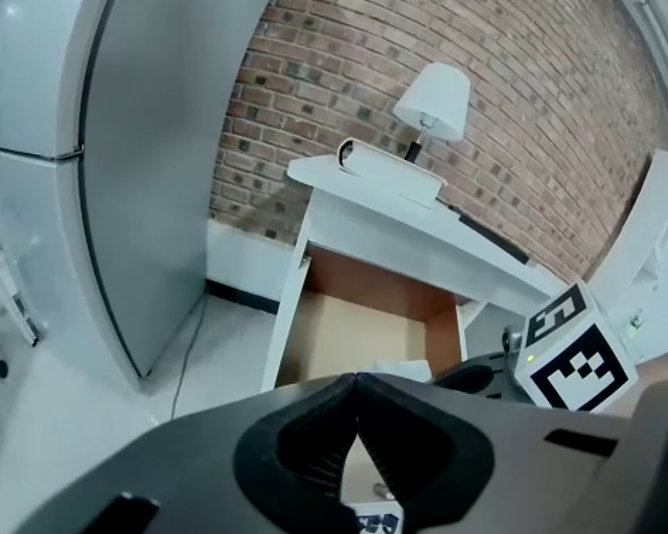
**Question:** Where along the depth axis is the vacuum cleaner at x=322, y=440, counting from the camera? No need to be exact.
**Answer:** not in view

